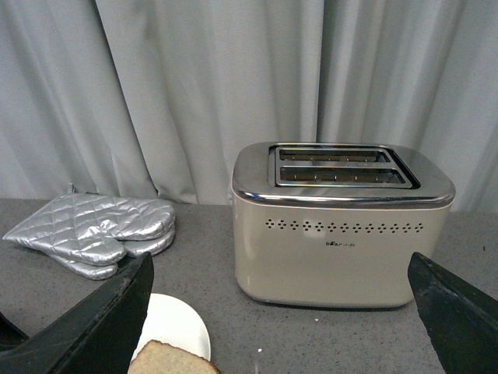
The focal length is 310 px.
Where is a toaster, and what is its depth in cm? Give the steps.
Pixel: (332, 218)
Edges: (233, 224), (441, 227)
Span in pixels = √((441 − 233)² + (227 − 224)²) = 208 px
Physical span ≈ 22.6 cm
Distance from the camera = focal length × physical span ÷ span in pixels = 310 × 22.6 ÷ 208 = 33.7 cm
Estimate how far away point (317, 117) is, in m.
0.556
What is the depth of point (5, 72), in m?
0.518
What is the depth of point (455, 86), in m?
0.519
